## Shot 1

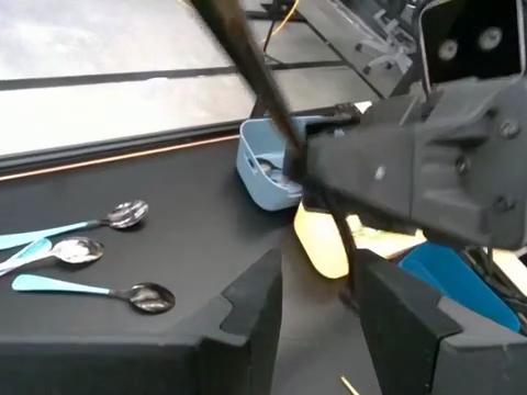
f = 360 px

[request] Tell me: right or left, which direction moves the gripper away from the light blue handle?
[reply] right
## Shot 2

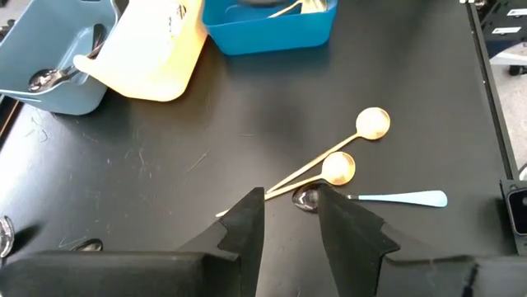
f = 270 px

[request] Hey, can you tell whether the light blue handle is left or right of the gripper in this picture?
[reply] right
